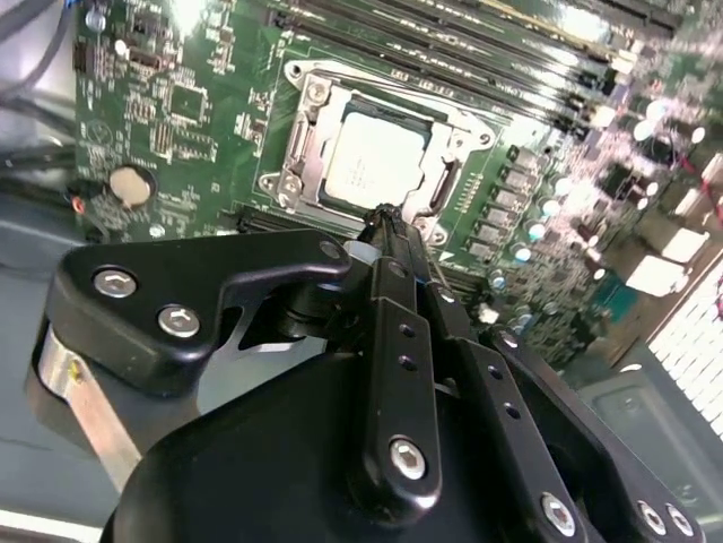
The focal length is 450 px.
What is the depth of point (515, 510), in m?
0.066
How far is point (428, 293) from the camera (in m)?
0.126
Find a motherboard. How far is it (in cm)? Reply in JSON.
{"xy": [525, 129], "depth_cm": 21.4}
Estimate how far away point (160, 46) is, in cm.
19.9
